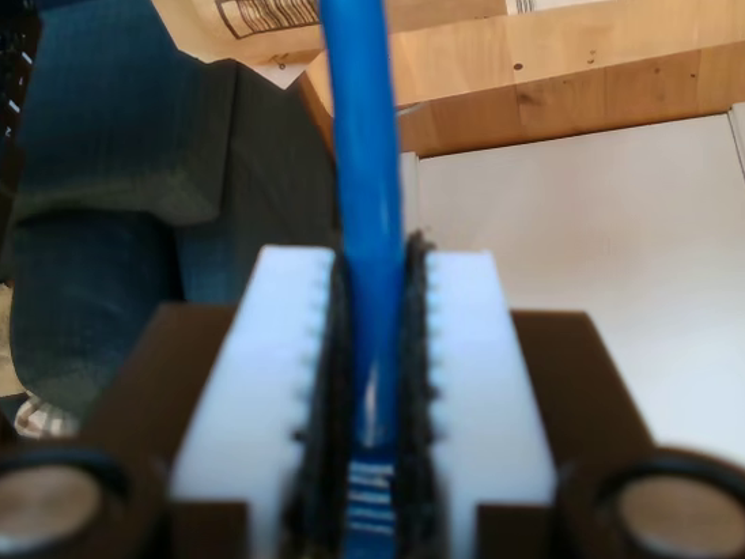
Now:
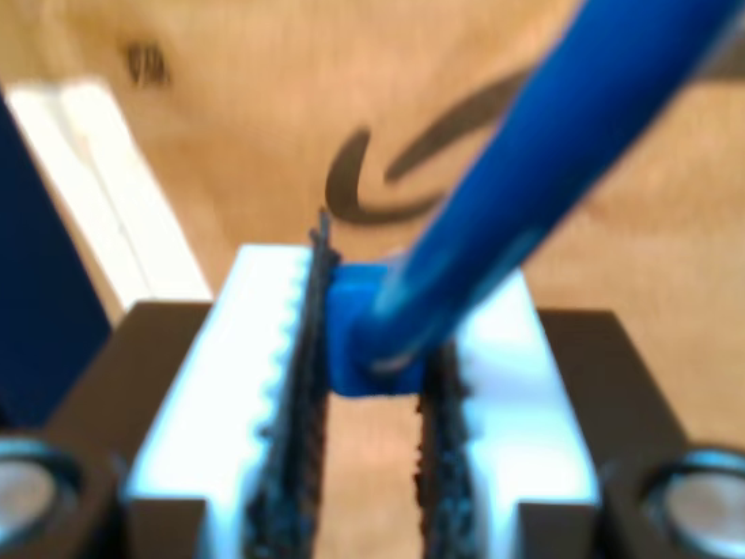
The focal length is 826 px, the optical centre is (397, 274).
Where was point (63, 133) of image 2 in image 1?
out of view
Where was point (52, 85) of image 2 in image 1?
out of view
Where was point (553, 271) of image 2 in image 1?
out of view
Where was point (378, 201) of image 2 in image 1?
out of view
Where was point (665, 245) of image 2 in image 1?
out of view
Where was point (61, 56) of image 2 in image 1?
out of view
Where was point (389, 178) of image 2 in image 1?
out of view
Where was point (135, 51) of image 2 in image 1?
out of view
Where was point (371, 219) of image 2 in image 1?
out of view
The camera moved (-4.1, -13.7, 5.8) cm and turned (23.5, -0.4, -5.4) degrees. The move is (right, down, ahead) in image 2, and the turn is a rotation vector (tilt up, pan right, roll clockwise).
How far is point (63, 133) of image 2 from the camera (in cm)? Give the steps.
Same point in image 1: out of view, so can't triangulate
Depth: about 38.1 cm
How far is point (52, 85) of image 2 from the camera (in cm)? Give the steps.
Same point in image 1: out of view, so can't triangulate
Depth: about 36.6 cm
